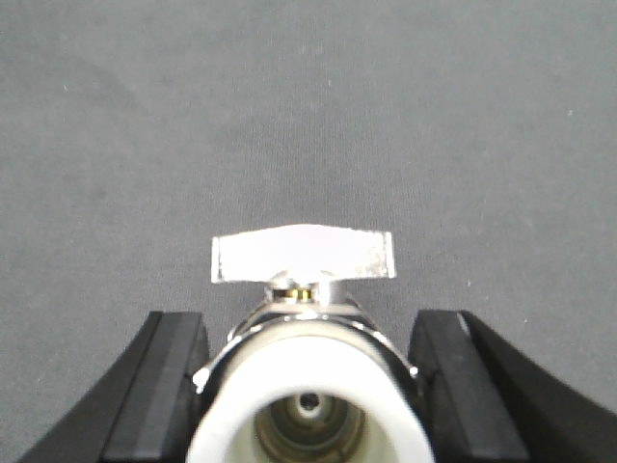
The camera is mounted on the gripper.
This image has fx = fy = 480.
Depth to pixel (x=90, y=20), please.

Estimated at 53.3 centimeters.

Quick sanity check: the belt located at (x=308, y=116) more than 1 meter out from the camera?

no

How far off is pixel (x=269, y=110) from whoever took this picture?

Looks like 47.1 centimeters.

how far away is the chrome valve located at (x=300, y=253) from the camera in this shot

I'd say 13.6 centimeters.

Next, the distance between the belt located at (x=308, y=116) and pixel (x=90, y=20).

They're about 27.8 centimeters apart.

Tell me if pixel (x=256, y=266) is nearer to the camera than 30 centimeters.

yes

